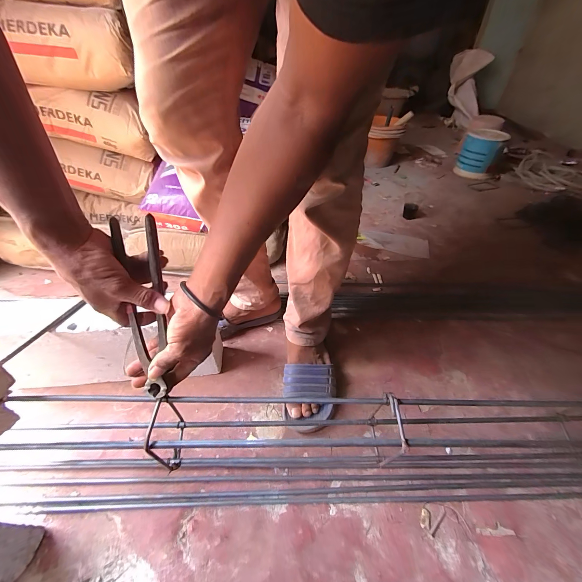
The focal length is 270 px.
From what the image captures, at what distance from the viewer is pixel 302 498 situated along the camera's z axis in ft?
1.514

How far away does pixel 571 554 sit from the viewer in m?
0.421

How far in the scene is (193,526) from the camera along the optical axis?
1.439 ft

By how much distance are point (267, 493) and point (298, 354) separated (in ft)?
0.809

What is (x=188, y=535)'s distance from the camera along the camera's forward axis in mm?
430

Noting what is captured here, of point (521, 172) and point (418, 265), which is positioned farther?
point (521, 172)

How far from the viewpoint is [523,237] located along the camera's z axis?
44.29 inches

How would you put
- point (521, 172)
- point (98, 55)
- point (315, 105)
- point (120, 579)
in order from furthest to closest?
point (521, 172) → point (98, 55) → point (120, 579) → point (315, 105)

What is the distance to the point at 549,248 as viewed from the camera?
1.032 metres

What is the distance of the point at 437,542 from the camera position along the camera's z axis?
42.7 cm

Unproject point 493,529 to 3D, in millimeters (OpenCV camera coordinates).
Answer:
(327, 385, 440)

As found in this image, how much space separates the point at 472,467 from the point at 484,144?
1593 mm

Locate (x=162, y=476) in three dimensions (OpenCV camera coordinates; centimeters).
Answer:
(-22.7, 32.7, 48.2)

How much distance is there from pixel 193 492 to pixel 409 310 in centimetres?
65.8

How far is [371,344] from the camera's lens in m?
0.691

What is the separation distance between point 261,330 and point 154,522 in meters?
0.406

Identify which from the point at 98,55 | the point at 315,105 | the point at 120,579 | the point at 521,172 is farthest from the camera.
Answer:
the point at 521,172

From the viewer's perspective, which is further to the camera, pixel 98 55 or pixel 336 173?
pixel 98 55

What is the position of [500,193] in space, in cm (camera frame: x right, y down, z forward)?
(109.3, -51.1, 142.1)

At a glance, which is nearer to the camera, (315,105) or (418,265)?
(315,105)

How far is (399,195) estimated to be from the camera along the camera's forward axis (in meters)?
1.284

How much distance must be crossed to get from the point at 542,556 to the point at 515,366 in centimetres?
35.8

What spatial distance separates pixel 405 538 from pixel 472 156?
5.553 feet
